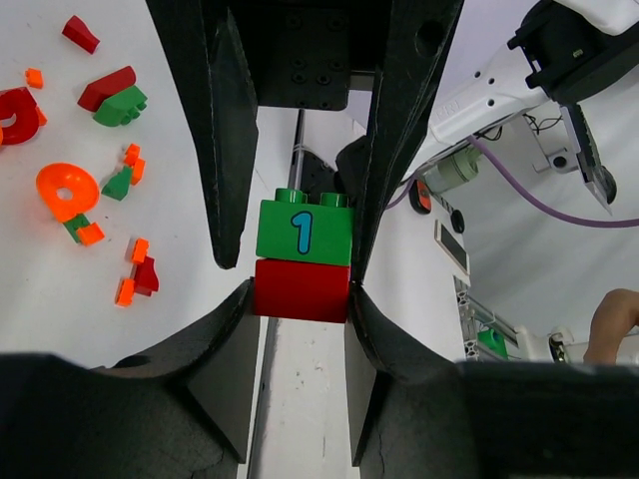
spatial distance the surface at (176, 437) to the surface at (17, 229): 0.34 m.
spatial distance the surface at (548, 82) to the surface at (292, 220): 0.36 m.
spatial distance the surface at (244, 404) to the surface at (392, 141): 0.09 m.
